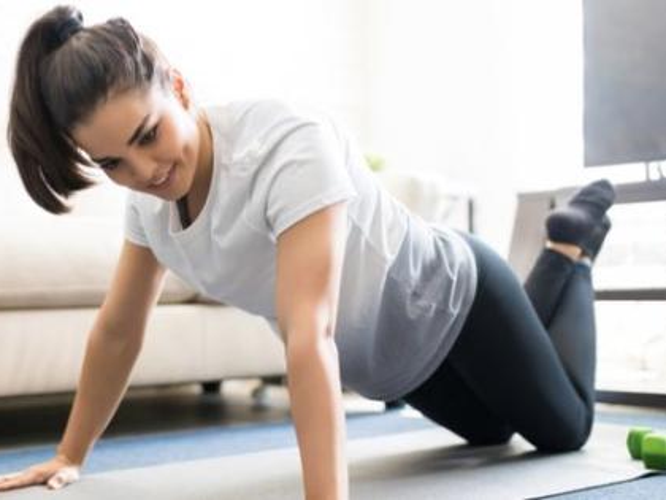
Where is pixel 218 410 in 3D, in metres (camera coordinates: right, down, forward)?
(-0.28, 0.39, 2.57)

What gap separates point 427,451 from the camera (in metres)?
1.74

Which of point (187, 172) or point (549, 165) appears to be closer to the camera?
point (187, 172)

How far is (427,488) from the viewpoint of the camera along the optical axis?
1.40 metres

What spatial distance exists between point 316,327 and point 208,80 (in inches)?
98.2

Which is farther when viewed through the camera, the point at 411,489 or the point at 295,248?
the point at 411,489

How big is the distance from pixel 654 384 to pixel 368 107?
1747mm

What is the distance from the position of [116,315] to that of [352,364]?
325 mm

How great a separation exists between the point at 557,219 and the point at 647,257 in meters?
1.54

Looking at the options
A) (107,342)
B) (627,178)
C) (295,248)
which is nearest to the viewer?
(295,248)

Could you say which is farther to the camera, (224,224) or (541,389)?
(541,389)

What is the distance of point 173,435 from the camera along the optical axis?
2.06 metres

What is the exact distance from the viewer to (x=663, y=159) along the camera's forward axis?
276cm

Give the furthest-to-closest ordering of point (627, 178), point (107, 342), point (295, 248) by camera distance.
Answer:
point (627, 178), point (107, 342), point (295, 248)

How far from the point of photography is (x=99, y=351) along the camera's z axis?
1.36m

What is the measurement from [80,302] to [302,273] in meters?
0.98

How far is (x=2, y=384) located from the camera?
184 cm

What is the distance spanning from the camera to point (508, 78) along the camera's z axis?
3.58 meters

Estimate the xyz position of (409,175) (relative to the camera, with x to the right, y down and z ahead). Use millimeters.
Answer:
(175, -171, 2488)

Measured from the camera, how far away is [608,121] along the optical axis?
2849mm

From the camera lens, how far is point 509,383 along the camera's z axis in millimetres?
1540

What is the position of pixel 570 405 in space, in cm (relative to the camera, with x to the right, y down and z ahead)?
(35, 23, 164)

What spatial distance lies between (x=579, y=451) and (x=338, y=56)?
2.42m
